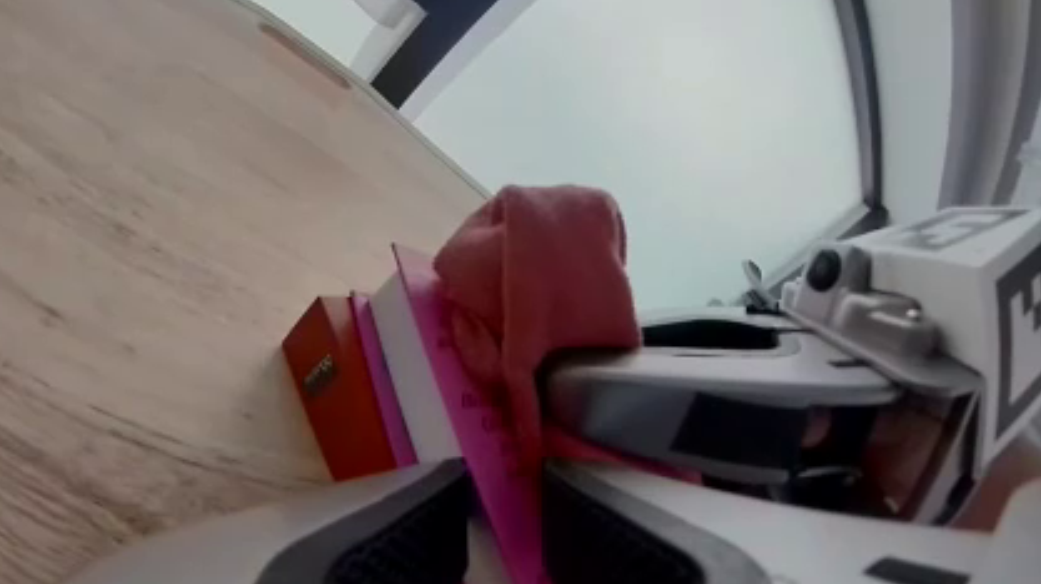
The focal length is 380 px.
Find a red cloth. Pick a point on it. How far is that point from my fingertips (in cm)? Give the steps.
Where the fingertips would meet: pixel (528, 449), depth: about 11.0 cm
Red cloth: pixel (532, 270), depth: about 10.7 cm
Ahead = object depth - fingertip depth = 10.7 - 11.0 = -0.3 cm
Right of the fingertips: about 0.1 cm
Down from the fingertips: about -5.5 cm
Straight-line distance = sqrt(ahead^2 + right^2 + down^2) = sqrt((-0.3)^2 + 0.1^2 + (-5.5)^2) = 5.5 cm
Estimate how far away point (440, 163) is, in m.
0.433
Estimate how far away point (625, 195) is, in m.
1.070
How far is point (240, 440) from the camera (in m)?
0.106
